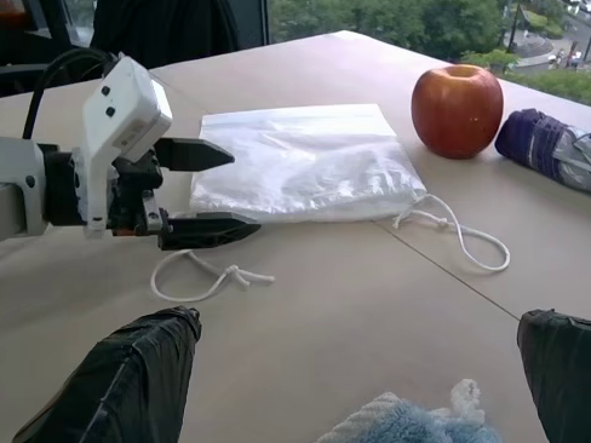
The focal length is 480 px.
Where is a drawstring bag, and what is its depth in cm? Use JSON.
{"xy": [310, 164], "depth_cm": 45.5}
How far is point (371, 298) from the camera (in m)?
0.318
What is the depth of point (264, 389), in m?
0.263
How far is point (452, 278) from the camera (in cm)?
33.1
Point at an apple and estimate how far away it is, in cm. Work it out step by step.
Pixel: (455, 99)
Opposite edges: (457, 65), (457, 157)
Size in the image = 157 - 65 = 92 px
True size ≈ 8.8 cm
Distance from the camera = focal length × true size / size in the image = 480 × 8.8 / 92 = 45.9 cm
